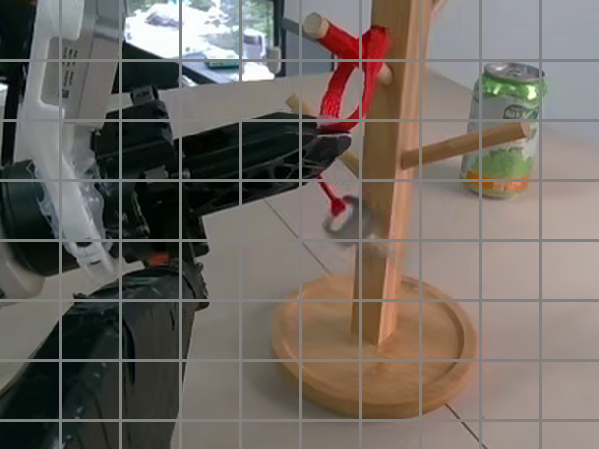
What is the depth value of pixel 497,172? Somewhere near 52.9 cm.
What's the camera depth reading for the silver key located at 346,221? The silver key located at 346,221 sits about 31.9 cm away.
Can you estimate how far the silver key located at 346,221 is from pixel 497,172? Looks like 26.2 cm.
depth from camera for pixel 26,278 Approximately 25.5 cm.
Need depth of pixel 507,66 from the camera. It's about 54.7 cm away.
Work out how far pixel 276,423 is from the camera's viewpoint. Approximately 31.9 cm.
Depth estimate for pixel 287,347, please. Estimated at 35.2 cm.
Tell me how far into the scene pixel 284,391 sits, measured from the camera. About 33.8 cm.
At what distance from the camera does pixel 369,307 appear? It's 34.3 cm away.
